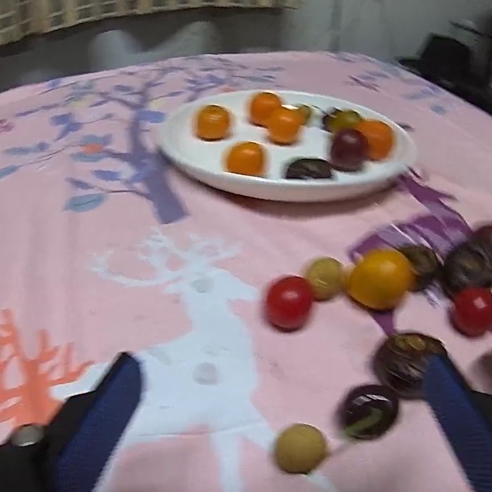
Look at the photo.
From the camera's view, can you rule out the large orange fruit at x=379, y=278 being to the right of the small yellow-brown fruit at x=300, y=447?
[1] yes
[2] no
2

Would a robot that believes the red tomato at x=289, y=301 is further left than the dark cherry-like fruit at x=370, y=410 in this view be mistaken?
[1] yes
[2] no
2

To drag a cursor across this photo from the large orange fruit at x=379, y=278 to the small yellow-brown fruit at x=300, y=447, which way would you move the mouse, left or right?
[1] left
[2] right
1

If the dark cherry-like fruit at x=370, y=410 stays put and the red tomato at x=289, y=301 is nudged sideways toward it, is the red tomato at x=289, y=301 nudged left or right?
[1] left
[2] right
2

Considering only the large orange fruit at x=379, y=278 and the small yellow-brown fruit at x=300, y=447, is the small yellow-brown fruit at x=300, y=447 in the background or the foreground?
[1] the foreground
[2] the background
1

